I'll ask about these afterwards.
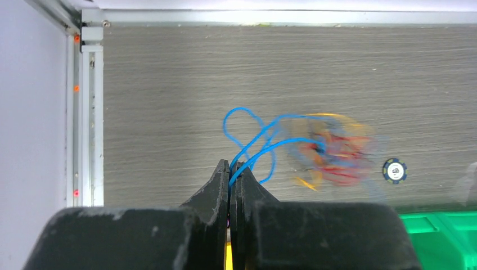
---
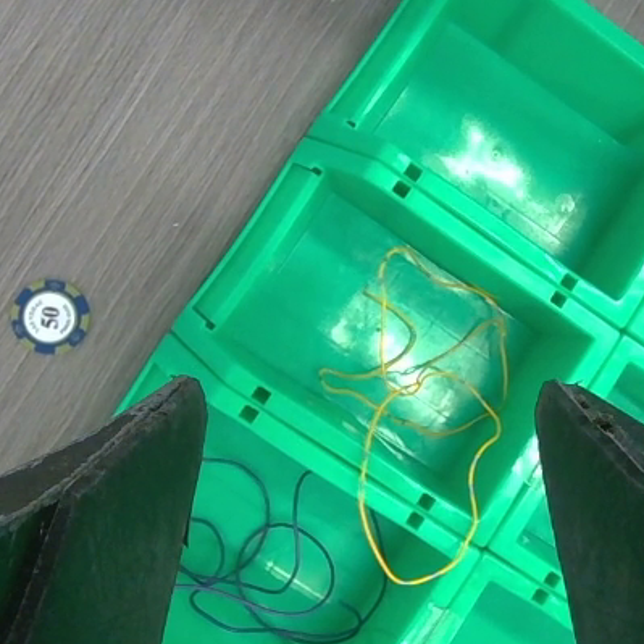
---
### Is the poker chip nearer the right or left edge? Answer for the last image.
Left.

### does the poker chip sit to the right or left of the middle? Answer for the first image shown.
Right.

